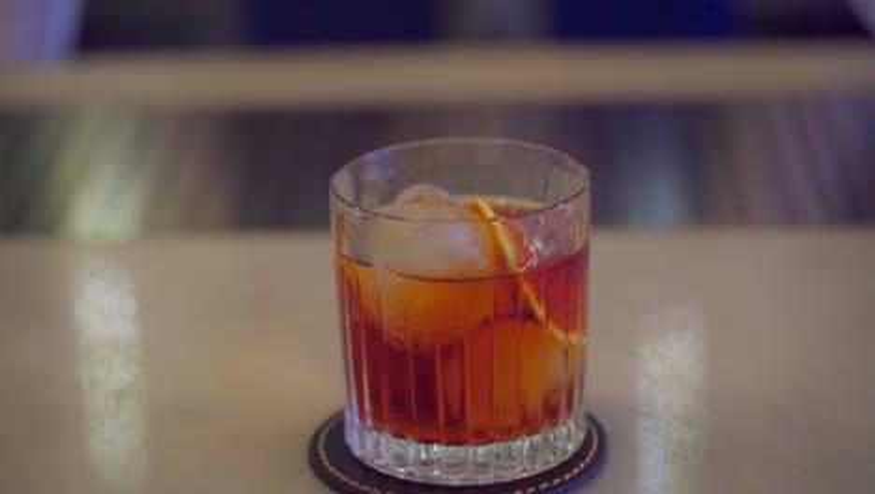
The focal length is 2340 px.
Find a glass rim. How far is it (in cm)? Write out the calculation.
Position in the image: (462, 141)
Endpoints: (329, 184), (588, 173)
Size in pixels = sqrt((588 - 329)^2 + (184 - 173)^2) = 259 px
True size: about 8.7 cm
Distance = focal length * true size / size in pixels = 2340 * 8.7 / 259 = 78.6 cm
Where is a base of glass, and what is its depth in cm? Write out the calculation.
Position in the image: (464, 455)
Endpoints: (356, 455), (582, 442)
Size in pixels = sqrt((582 - 356)^2 + (455 - 442)^2) = 226 px
True size: about 7.2 cm
Distance = focal length * true size / size in pixels = 2340 * 7.2 / 226 = 74.5 cm
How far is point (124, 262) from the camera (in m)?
0.936
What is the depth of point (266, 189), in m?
1.022
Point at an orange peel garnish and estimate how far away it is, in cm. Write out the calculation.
Position in the image: (522, 279)
Endpoints: (475, 197), (571, 345)
Size in pixels = sqrt((571 - 475)^2 + (345 - 197)^2) = 176 px
True size: about 5.5 cm
Distance = focal length * true size / size in pixels = 2340 * 5.5 / 176 = 73.1 cm
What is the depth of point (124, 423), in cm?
78.5
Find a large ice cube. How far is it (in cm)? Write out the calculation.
Position in the image: (432, 236)
Endpoints: (378, 223), (496, 255)
Size in pixels = sqrt((496 - 378)^2 + (255 - 223)^2) = 122 px
True size: about 3.8 cm
Distance = focal length * true size / size in pixels = 2340 * 3.8 / 122 = 72.9 cm
